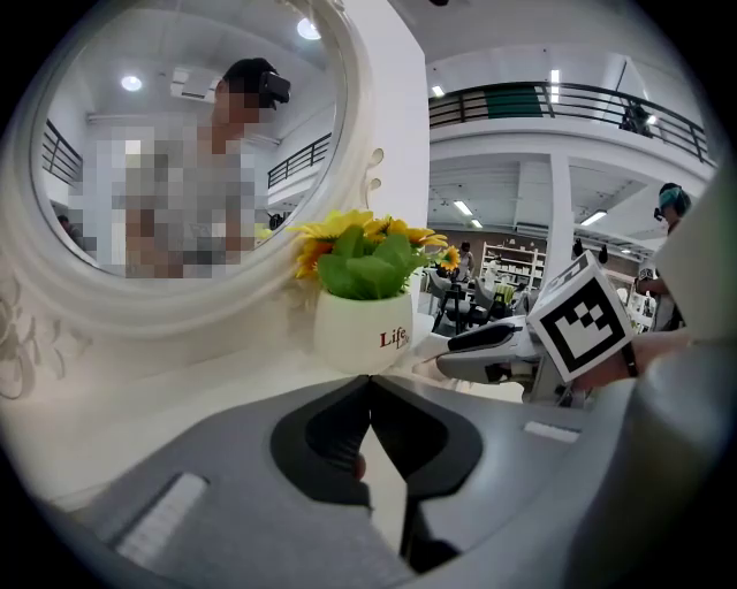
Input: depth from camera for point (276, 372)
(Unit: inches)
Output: Approximately 6.4 in.
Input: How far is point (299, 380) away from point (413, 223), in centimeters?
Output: approx 49.8 cm
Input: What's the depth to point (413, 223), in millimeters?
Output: 496 mm or so.
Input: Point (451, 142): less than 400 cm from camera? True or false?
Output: true
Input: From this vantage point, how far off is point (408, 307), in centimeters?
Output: Depth: 19.9 cm.
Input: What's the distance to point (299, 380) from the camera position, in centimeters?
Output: Estimated at 15.6 cm.
